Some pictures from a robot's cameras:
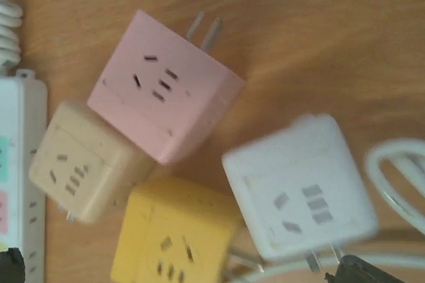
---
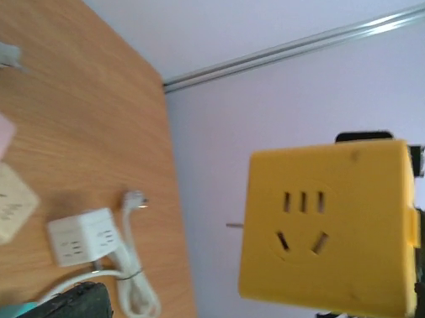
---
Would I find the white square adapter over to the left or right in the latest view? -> left
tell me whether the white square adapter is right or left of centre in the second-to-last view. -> right
